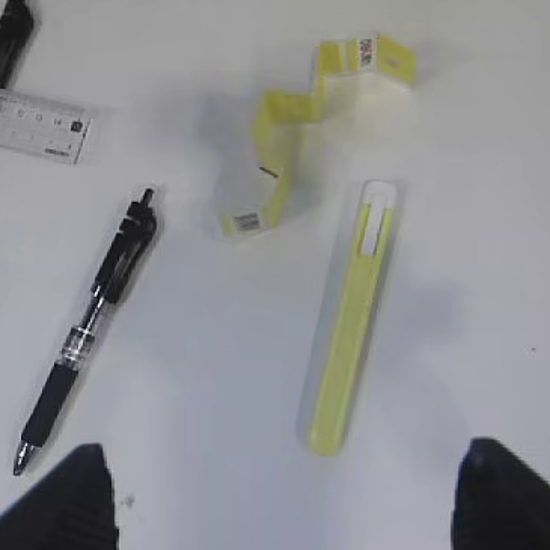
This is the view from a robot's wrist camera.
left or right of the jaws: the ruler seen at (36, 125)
left
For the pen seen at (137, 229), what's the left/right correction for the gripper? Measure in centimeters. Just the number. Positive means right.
-6.3
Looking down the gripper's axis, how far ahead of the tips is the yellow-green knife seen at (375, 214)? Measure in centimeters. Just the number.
22.3
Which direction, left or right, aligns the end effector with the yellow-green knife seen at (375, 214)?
right
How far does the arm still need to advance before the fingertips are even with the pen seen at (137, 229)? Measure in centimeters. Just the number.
23.8
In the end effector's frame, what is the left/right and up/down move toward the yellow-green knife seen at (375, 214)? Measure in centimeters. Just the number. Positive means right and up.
4.8, -2.8
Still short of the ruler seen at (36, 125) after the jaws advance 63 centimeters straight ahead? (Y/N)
N.
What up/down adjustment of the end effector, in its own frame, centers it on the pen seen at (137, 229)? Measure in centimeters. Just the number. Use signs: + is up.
-3.9
